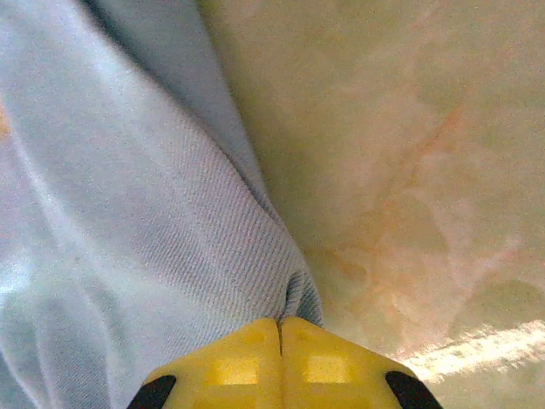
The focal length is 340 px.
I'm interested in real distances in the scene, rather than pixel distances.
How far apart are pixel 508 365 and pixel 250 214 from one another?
0.09m

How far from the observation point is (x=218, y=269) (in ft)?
0.38

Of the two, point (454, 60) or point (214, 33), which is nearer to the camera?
point (454, 60)

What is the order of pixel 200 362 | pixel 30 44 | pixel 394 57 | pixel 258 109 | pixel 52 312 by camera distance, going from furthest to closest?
pixel 52 312, pixel 30 44, pixel 258 109, pixel 394 57, pixel 200 362

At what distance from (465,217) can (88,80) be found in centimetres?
14.7

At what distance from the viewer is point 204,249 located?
0.12 meters

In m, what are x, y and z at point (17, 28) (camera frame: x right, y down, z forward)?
(-0.113, -0.078, 0.149)

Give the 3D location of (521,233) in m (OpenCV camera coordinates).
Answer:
(0.066, 0.008, 0.089)

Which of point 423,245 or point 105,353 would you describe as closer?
point 423,245

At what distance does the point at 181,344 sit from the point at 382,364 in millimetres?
97

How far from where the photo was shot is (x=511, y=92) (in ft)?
0.27

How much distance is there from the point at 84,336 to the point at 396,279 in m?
0.16

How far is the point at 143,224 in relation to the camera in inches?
5.48

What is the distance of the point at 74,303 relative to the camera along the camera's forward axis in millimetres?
176

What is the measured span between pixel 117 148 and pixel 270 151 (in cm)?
6.8

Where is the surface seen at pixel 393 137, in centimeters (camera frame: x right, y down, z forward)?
(3.5, -1.9, 9.7)

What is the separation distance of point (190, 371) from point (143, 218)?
3.39 inches

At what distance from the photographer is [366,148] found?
3.97 inches

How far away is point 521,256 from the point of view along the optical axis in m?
0.09

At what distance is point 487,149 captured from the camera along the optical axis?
88 millimetres

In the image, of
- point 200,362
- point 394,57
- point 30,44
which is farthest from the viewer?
point 30,44

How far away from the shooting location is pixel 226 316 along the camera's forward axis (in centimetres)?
11.8

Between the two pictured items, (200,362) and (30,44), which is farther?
(30,44)
